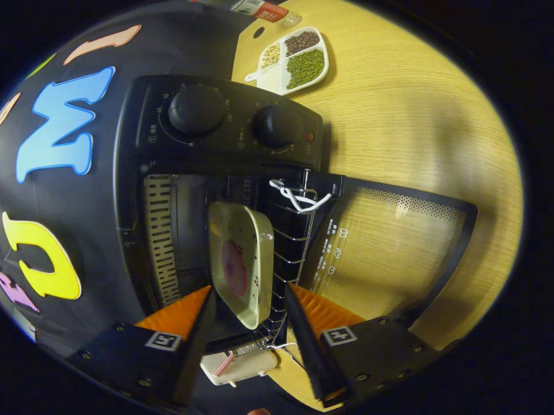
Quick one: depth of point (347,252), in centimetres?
16.7cm.
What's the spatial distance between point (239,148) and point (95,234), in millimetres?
479mm.
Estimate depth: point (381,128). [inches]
5.3in.
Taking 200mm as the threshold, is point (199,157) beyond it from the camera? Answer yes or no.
No.
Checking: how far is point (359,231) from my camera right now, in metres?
0.159m.
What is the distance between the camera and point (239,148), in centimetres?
12.1cm.
